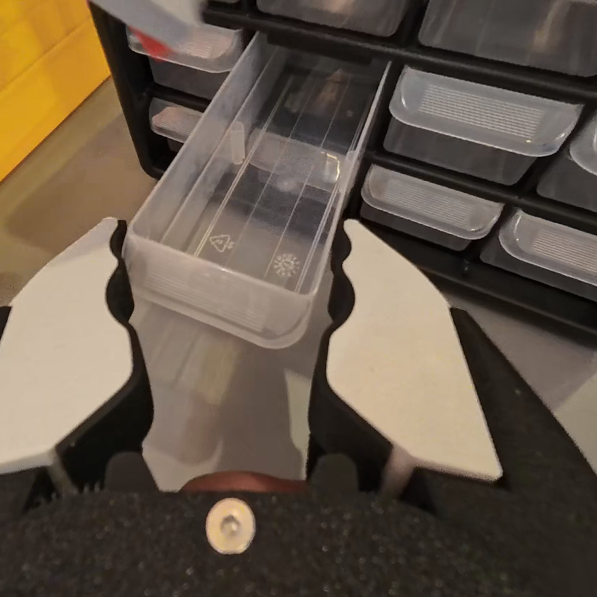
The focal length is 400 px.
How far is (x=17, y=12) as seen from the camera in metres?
0.18

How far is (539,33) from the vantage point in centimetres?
12.1

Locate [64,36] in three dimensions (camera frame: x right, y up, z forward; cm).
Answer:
(-15.7, 17.7, 22.4)

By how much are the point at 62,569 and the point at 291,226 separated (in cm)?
13.0

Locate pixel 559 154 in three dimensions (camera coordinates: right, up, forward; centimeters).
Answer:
(8.8, 5.2, 14.9)

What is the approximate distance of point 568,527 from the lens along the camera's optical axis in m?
0.06

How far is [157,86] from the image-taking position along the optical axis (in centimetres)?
18.7

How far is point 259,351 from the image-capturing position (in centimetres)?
19.8

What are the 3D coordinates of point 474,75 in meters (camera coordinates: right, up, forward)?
(0.056, 0.075, 0.134)

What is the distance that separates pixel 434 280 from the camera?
220 mm

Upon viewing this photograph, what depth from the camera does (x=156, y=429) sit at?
0.18 metres

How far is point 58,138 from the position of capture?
25.2cm

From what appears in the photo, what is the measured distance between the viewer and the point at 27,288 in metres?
0.08

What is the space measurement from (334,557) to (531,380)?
18.3cm
